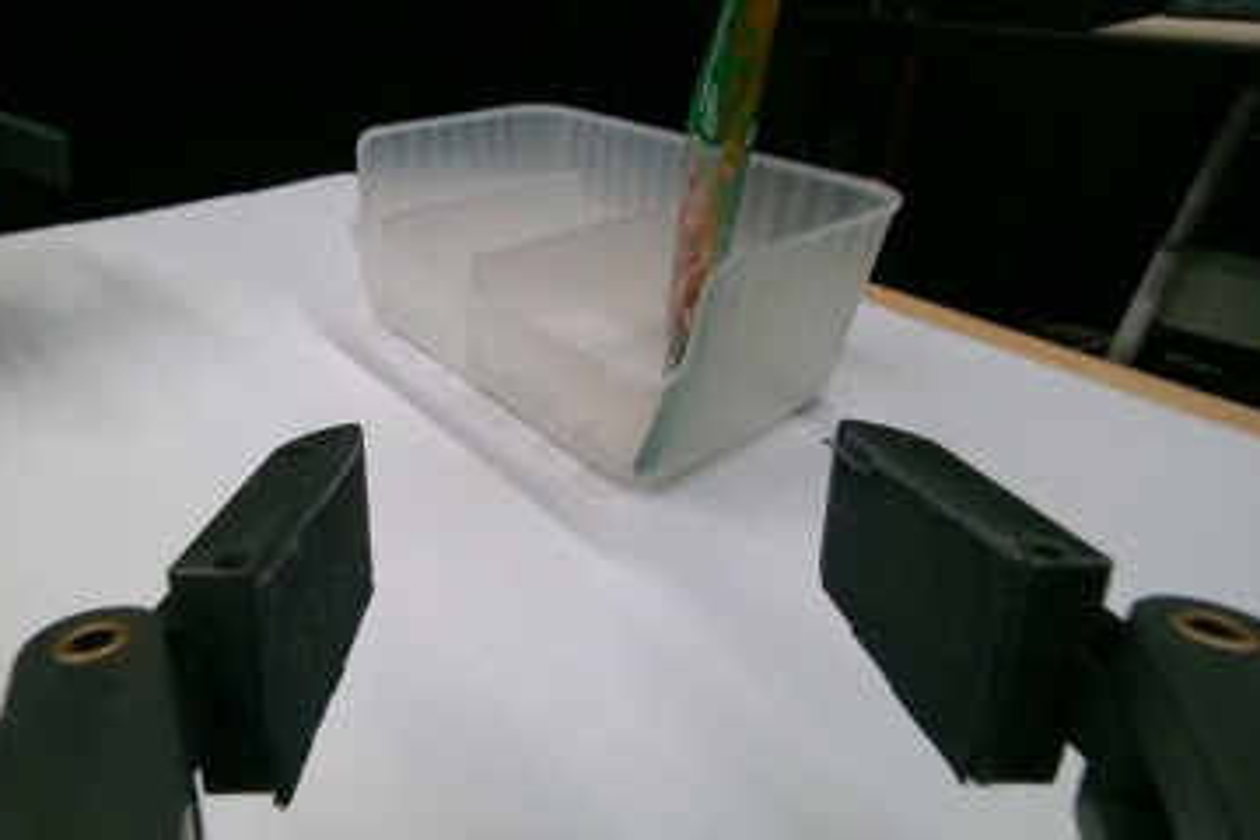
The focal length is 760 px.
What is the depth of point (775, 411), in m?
0.307
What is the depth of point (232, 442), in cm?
31.3
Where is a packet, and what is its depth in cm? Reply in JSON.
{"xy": [712, 194], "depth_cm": 24.3}
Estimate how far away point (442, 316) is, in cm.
33.9
